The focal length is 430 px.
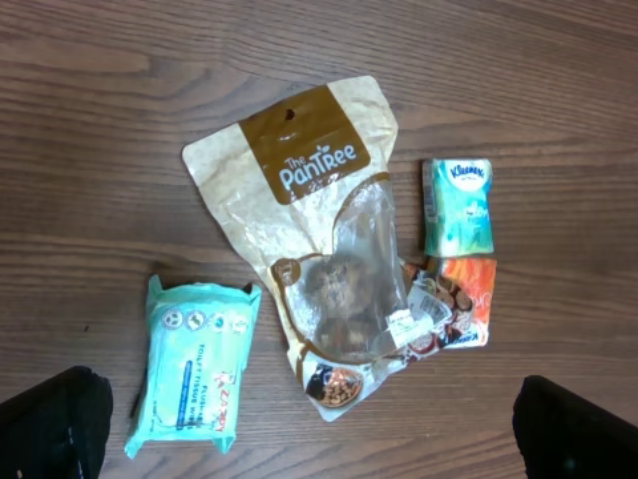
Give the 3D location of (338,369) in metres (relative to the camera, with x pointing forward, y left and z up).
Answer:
(0.319, -0.014, -0.096)

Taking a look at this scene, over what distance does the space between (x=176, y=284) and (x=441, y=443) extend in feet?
0.923

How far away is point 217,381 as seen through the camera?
29.8 centimetres

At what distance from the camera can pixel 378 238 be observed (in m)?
0.305

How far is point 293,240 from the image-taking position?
30.3 cm

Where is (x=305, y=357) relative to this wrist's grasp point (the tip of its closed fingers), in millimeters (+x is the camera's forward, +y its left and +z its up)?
(224, 7, -53)

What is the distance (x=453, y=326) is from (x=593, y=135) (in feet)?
0.753

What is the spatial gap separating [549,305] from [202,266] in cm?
32.2

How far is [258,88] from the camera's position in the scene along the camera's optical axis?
0.302m

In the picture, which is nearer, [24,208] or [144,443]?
[24,208]

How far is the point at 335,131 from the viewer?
290 millimetres

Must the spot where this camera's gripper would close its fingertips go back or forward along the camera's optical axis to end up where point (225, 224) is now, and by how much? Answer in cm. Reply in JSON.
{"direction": "forward", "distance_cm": 19.7}

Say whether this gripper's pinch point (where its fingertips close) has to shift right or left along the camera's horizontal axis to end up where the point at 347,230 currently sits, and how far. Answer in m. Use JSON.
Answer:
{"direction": "right", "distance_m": 0.023}

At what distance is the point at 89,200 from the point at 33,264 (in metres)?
0.055

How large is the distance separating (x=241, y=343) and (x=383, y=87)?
0.218m

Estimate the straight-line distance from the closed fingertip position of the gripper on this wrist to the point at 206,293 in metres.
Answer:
0.214

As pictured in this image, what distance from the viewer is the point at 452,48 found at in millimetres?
343

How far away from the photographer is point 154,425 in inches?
11.16

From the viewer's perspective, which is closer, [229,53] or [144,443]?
[229,53]

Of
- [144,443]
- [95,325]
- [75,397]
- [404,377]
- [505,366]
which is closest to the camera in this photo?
[75,397]

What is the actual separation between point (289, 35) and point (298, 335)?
0.216m

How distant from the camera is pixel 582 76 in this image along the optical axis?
1.263 ft

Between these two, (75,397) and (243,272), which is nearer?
(75,397)

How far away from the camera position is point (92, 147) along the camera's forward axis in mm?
275

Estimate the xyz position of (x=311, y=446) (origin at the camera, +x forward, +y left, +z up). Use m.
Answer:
(0.356, 0.006, -0.172)

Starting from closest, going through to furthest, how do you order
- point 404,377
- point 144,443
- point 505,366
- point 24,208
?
point 24,208 → point 144,443 → point 404,377 → point 505,366

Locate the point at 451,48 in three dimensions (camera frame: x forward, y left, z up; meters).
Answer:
(0.342, -0.104, 0.151)
